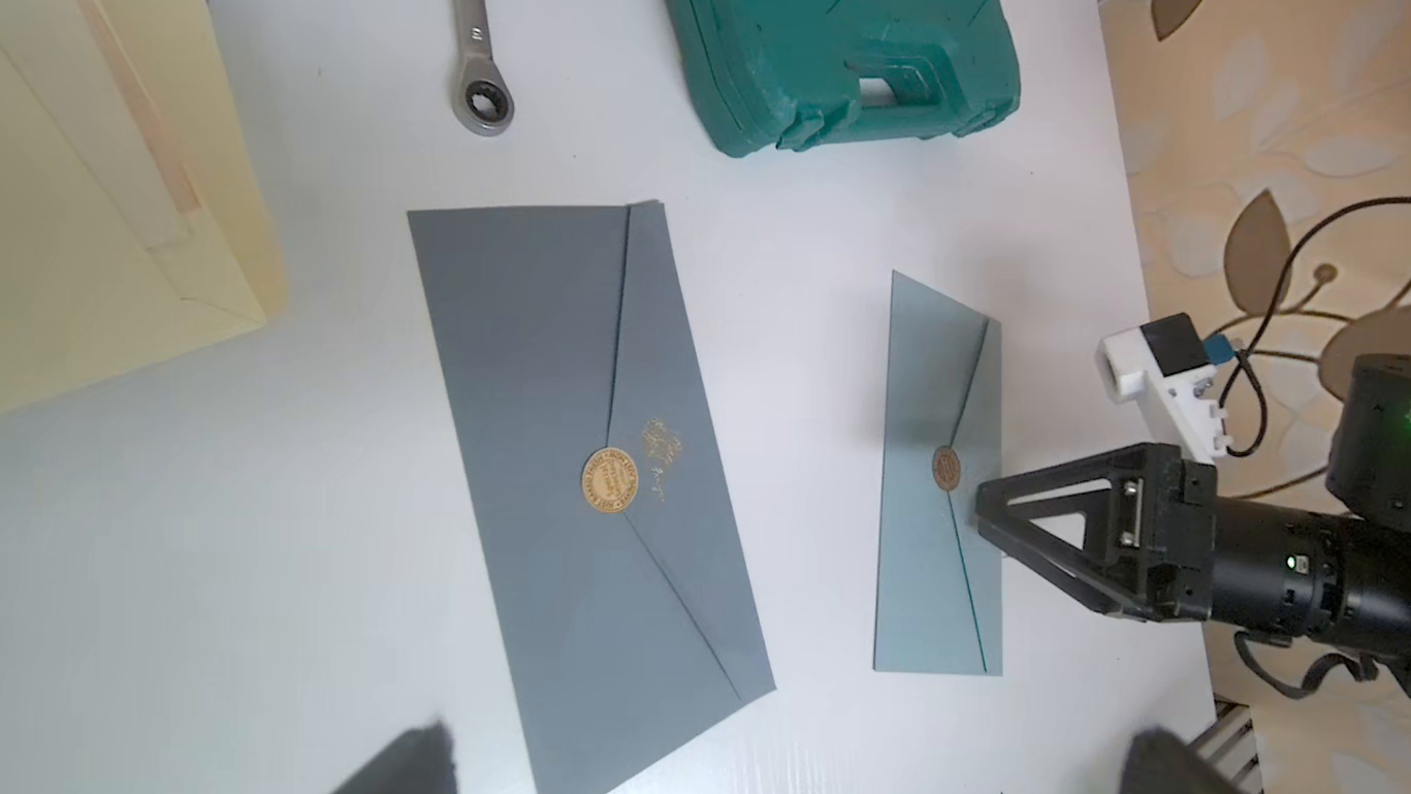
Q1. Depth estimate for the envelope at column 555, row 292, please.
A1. Somewhere near 28.9 cm.

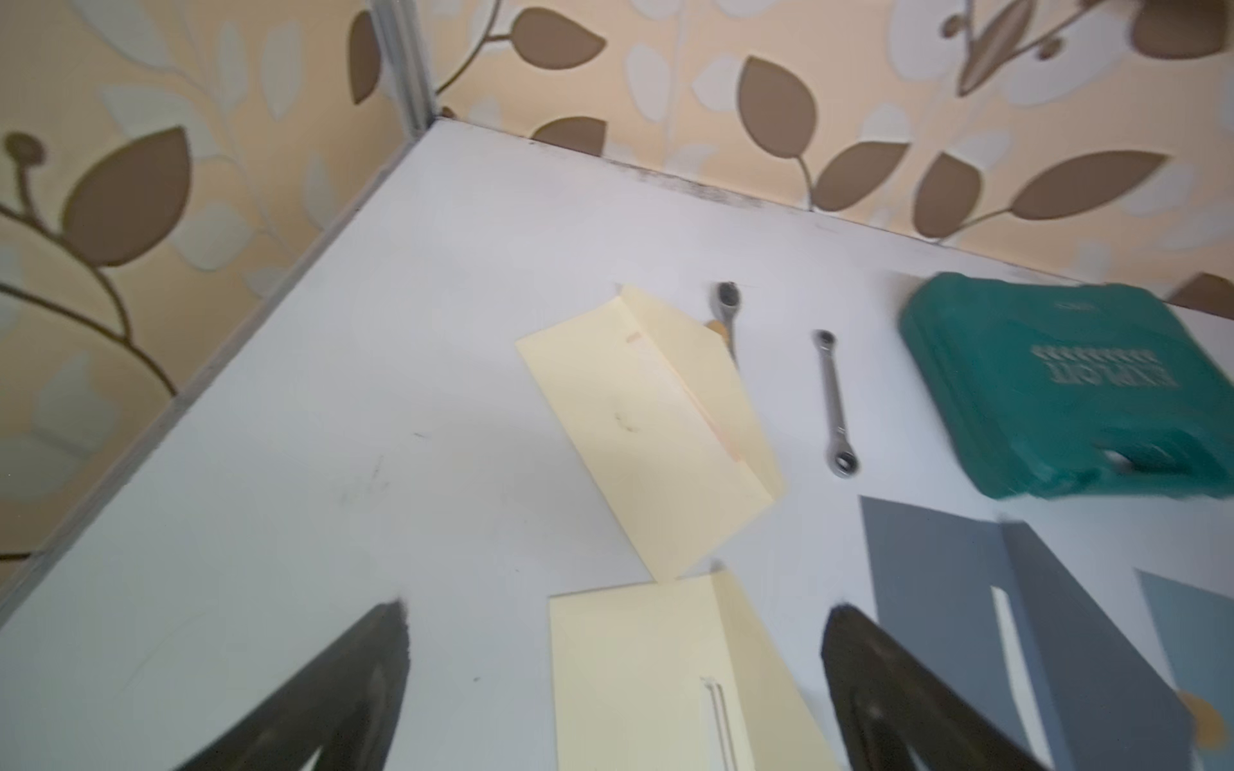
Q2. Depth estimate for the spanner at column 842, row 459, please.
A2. Somewhere near 34.9 cm.

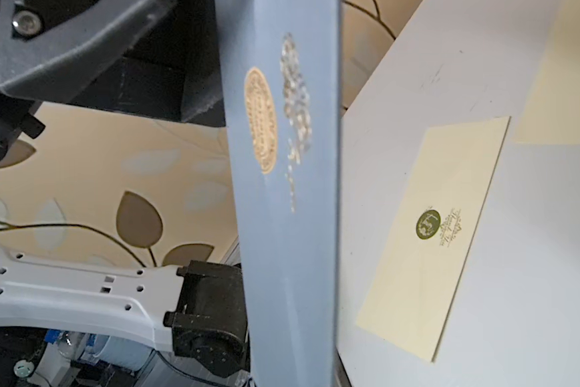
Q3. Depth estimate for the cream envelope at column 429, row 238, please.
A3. Somewhere near 43.2 cm.

